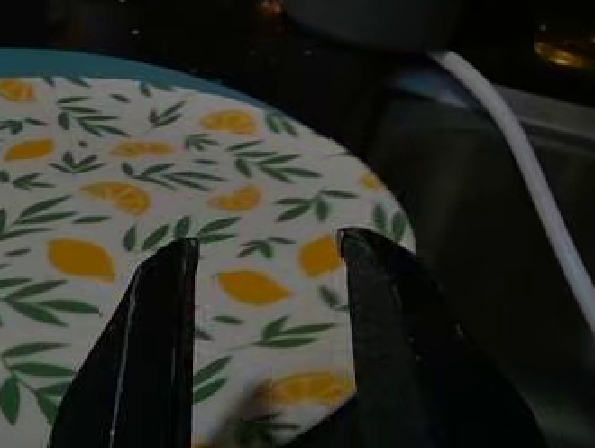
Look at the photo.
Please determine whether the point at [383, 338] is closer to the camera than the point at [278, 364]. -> Yep.
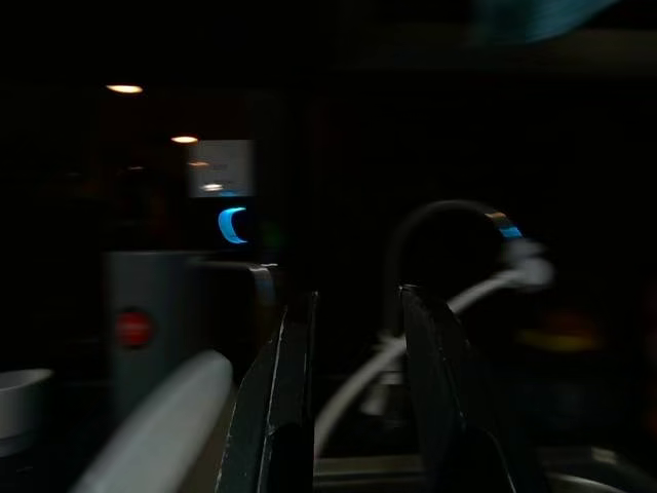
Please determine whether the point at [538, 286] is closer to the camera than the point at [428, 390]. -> Nope.
